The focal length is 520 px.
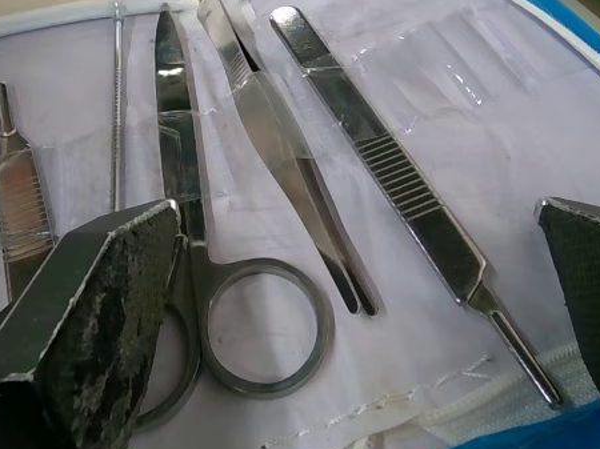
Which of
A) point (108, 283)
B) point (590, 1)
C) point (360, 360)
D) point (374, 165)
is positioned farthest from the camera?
point (590, 1)

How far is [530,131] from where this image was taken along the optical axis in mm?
115

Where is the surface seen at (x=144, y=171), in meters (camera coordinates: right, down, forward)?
(-0.036, -0.012, 0.121)

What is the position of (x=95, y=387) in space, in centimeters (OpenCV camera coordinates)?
(-2.5, 2.0, 6.5)

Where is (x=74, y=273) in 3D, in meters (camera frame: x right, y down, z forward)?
(-0.027, 0.006, 0.064)

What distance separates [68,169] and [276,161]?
4.9cm

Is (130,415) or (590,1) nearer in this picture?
(130,415)

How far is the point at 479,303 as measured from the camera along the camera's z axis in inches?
3.70

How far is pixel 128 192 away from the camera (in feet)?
0.384

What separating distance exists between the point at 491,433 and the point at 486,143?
0.061 metres

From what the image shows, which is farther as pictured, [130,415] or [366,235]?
[366,235]

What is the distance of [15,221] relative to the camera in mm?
114

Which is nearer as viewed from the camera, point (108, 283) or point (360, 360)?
point (108, 283)

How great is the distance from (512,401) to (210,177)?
7.4 centimetres

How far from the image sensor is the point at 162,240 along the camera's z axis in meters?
0.089

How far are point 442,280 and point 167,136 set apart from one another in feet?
0.235

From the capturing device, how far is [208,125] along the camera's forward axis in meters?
0.127

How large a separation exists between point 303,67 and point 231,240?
5.5cm

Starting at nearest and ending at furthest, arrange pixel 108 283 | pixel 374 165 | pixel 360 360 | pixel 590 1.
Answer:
pixel 108 283, pixel 360 360, pixel 374 165, pixel 590 1

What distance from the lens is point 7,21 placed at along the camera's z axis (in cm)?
16.5

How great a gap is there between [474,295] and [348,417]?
0.101ft

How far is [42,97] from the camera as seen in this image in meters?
0.138

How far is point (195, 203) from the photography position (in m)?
0.112
